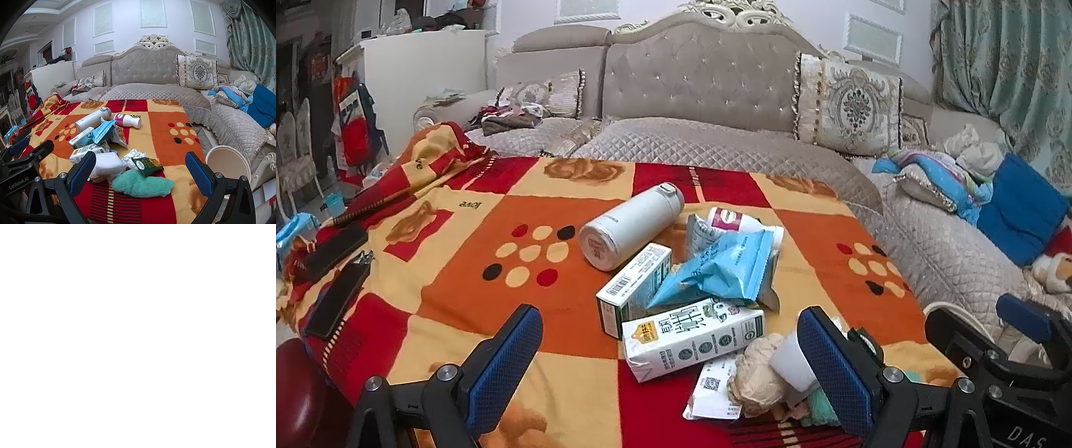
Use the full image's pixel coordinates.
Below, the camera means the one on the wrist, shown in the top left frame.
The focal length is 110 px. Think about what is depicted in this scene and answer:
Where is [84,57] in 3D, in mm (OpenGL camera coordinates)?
(-1197, 1445, -1786)

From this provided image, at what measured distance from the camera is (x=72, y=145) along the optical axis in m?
0.285

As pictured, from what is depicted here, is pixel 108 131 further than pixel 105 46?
No

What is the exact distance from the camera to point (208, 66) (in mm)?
1193

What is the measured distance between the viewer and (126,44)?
158.9 centimetres

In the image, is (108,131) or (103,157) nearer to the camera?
(103,157)

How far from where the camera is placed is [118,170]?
20.3cm

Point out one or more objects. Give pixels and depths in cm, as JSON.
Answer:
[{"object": "mint-green cloth", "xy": [142, 183], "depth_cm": 18.9}, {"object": "dark green packet", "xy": [147, 164], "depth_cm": 22.1}, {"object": "pink label", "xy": [119, 118], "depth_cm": 42.6}]

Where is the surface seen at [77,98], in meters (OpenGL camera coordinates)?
(-0.871, 0.340, -1.316)

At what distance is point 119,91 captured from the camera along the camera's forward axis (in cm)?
129.7

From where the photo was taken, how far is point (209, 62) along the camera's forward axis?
46.07 inches

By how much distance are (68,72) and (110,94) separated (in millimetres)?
1462

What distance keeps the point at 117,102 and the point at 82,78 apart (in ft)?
5.622

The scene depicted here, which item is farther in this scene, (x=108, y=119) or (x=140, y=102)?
(x=140, y=102)

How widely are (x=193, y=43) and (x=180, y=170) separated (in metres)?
2.109

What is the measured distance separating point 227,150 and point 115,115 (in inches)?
21.46

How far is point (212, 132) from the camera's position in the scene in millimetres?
1062

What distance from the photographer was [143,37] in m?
1.440
